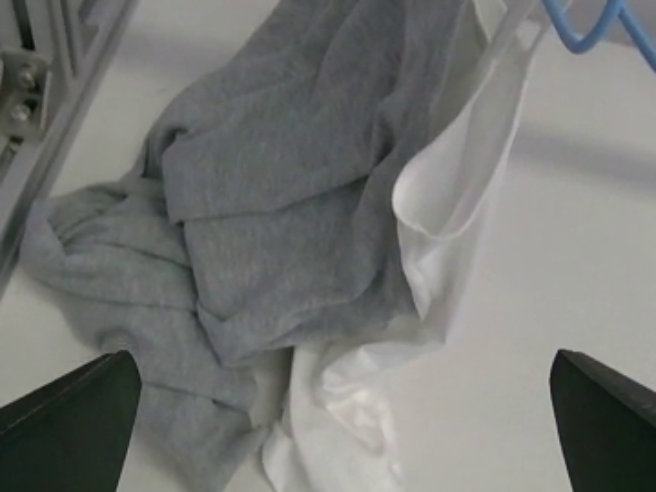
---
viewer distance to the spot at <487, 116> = 28.5 cm.
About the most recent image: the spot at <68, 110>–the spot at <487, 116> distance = 33.4 cm.
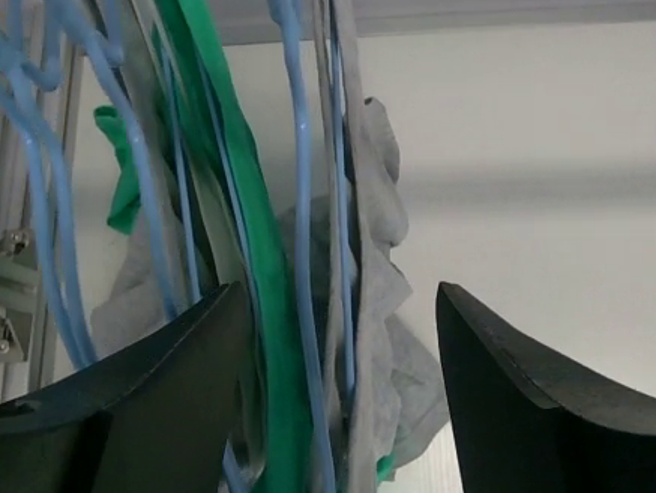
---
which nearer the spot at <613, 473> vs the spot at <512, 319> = The spot at <613, 473>.
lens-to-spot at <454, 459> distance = 50.7 cm.
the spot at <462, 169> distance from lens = 57.1 cm.
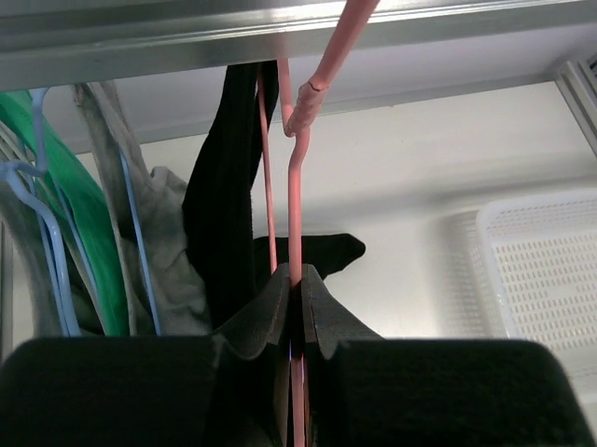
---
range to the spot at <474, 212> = 60.9 cm.
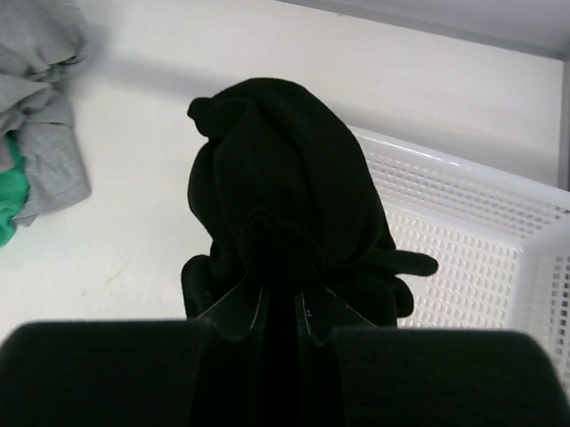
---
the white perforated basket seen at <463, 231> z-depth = 45.6 cm.
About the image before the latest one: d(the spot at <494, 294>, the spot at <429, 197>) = 20.5 cm.
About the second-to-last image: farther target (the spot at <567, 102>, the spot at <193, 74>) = The spot at <567, 102>.
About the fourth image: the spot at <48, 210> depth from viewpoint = 46.0 cm.
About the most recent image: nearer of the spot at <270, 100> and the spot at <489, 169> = The spot at <270, 100>.
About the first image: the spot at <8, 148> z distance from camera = 48.0 cm.
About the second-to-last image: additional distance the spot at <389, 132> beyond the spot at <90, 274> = 38.6 cm.
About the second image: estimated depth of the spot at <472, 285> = 54.2 cm.
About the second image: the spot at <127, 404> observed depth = 7.6 cm.
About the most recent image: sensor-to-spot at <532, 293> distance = 42.2 cm.
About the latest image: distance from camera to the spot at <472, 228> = 45.2 cm.
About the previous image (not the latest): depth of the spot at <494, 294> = 46.1 cm.
